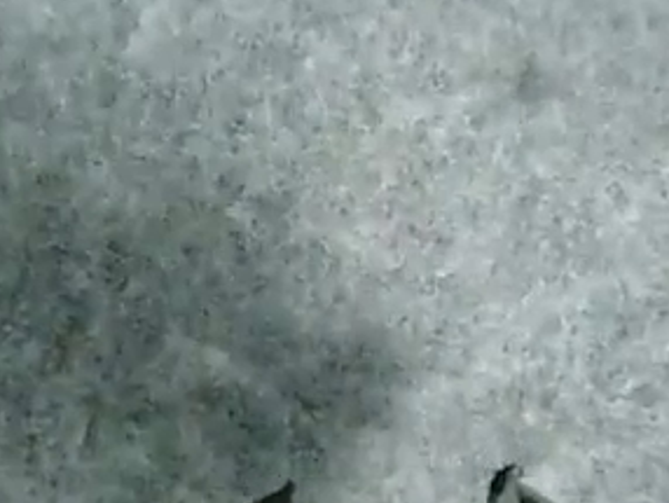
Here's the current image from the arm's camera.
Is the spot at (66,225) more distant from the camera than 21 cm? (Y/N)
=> N
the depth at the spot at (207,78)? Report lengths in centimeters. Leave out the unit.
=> 14.9
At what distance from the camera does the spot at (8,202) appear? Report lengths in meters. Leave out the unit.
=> 0.153
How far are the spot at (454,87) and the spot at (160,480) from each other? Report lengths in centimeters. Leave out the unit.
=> 6.8
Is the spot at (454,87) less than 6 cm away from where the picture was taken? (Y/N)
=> N
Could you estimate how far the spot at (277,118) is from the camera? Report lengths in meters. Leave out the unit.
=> 0.147
